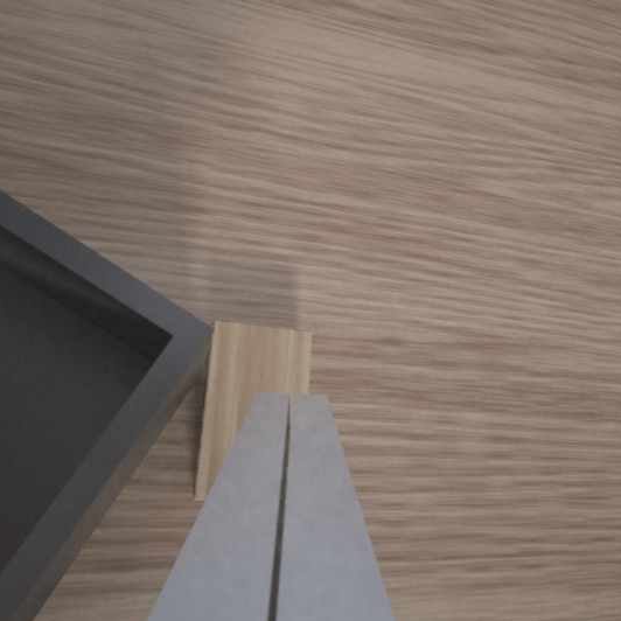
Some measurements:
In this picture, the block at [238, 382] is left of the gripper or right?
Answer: Left, no doubt.
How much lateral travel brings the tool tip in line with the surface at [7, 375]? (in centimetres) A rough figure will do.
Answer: Probably 10 centimetres left.
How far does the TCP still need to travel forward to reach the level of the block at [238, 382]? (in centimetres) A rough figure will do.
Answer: It's 5 centimetres.
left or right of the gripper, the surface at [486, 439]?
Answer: Right for the surface at [486, 439].
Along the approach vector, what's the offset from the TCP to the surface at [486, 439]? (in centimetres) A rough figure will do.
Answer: 8 centimetres.
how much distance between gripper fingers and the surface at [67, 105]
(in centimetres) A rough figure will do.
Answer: The surface at [67, 105] is 17 centimetres away.
